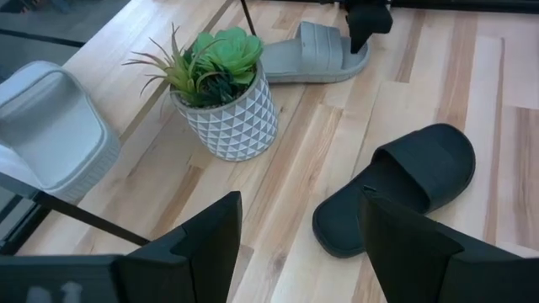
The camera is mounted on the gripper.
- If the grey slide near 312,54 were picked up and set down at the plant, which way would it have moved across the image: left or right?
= left
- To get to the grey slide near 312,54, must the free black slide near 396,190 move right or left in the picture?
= left
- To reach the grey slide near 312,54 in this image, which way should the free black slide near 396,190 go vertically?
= up
